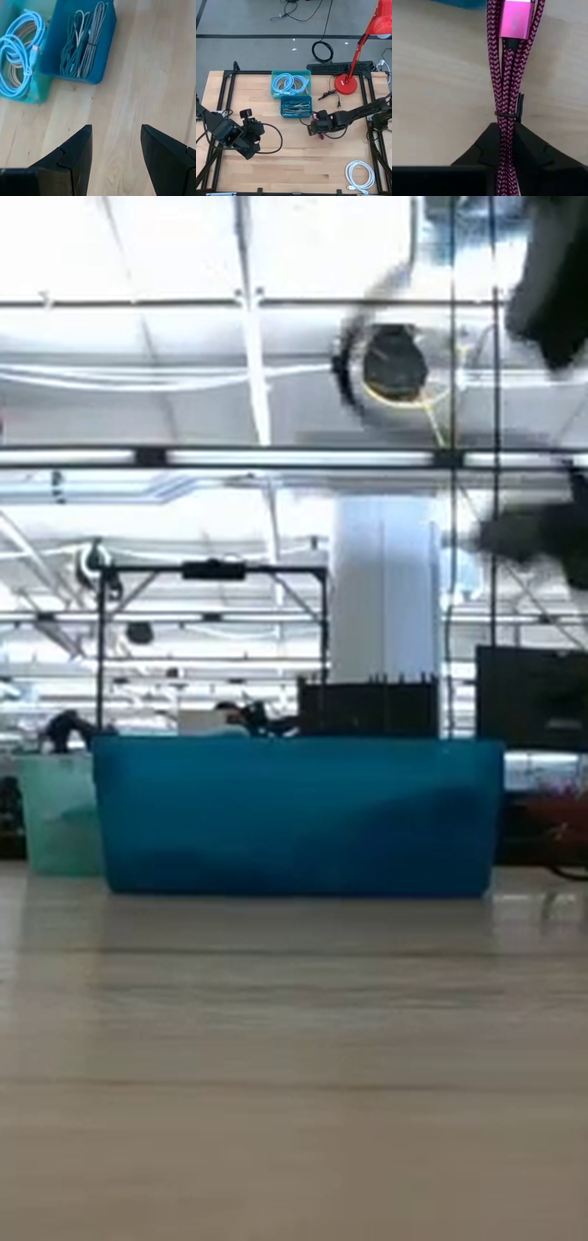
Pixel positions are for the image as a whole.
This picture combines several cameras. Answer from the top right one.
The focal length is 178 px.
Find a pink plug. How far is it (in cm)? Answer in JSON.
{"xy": [517, 19], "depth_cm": 8.8}
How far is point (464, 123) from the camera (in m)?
0.147
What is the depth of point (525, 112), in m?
0.135
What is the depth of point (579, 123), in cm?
12.7
